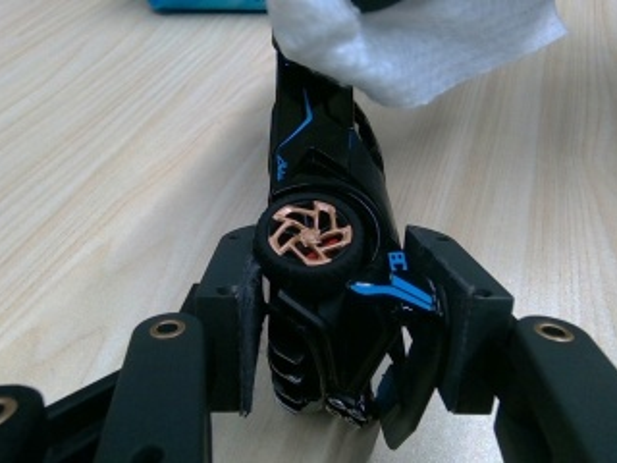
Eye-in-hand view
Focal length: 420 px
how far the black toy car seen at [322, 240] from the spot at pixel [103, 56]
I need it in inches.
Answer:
9.4 inches
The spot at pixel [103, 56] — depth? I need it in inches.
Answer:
9.8 inches
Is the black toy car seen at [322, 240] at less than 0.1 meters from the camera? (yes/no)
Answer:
yes
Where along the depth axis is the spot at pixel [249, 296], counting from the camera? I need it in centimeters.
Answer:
7.5 centimeters
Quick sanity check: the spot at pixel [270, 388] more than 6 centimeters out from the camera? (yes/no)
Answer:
yes
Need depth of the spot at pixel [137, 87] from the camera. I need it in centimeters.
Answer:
22.8 centimeters
